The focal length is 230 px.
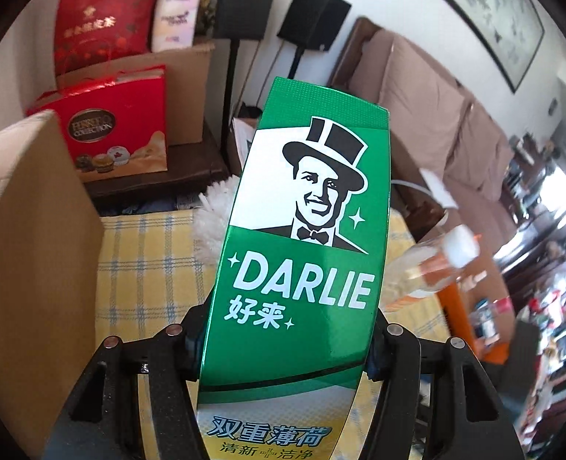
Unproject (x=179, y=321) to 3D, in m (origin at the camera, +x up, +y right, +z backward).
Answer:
(-0.079, -0.090, -0.171)

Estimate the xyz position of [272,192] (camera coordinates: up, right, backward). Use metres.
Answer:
(0.013, -0.004, -0.076)

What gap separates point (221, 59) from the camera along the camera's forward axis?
60.0 cm

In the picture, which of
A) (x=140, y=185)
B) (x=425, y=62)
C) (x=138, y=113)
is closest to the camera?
(x=138, y=113)

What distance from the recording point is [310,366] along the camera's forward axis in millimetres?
66

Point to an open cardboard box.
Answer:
(39,249)

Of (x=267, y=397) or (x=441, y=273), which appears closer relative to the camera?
(x=267, y=397)

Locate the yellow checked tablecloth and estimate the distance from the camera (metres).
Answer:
(146, 263), 0.188 metres

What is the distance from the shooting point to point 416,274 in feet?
0.476

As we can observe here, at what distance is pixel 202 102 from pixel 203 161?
0.493ft

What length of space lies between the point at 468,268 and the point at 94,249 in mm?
702

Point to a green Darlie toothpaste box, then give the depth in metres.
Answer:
[308, 219], 0.074 metres

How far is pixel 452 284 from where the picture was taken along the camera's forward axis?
0.284 m

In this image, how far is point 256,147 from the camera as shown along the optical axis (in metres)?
0.079

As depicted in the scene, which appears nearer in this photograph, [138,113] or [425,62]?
[138,113]

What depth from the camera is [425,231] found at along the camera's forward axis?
468mm

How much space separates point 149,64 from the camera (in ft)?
1.018

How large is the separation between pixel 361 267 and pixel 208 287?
160 millimetres

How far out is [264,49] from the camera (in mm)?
632

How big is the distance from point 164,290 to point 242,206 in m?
0.154
